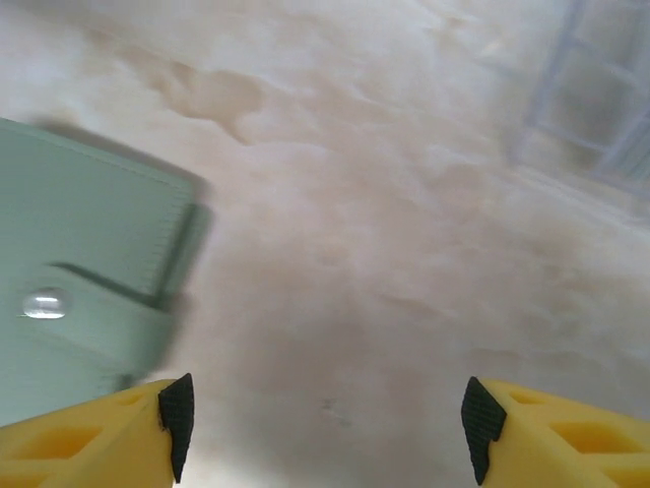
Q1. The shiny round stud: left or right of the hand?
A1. Left

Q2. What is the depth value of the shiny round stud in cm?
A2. About 13.9 cm

